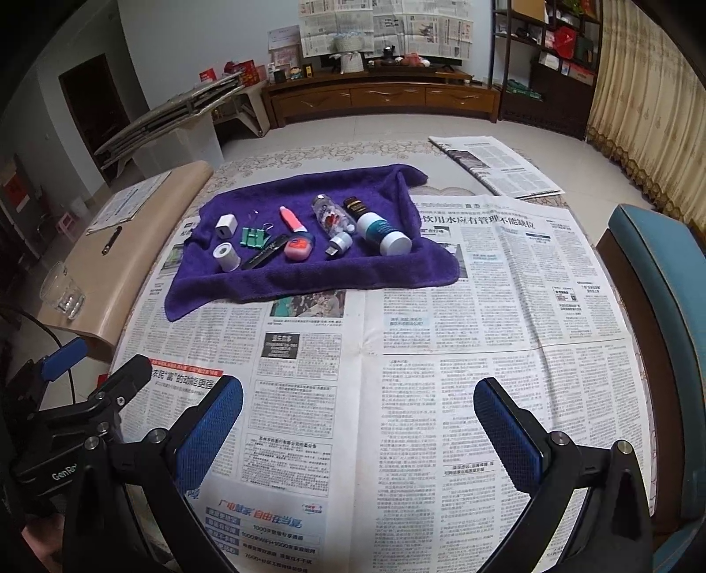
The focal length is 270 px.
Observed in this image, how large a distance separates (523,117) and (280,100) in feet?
6.605

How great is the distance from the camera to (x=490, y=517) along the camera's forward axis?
0.542 ft

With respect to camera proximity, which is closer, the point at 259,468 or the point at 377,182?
the point at 259,468

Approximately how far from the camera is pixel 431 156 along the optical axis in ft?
1.617

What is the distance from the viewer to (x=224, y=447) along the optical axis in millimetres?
224

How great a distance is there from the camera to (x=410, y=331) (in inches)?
11.09

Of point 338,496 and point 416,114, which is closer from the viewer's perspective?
point 338,496

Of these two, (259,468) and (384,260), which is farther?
(384,260)

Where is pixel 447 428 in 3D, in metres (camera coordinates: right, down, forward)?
(0.082, 0.118, 0.222)

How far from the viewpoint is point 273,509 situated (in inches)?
7.42

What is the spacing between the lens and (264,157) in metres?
0.566

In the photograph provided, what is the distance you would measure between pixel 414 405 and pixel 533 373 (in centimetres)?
13.5

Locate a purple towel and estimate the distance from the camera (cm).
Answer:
(309, 277), 30.3 cm

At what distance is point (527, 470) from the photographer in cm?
6.0

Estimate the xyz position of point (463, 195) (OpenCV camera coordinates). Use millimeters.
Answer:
(177, -179, 408)

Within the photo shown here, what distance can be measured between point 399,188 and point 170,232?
451 mm

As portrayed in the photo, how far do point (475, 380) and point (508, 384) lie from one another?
38 mm

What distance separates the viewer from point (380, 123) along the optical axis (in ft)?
5.362
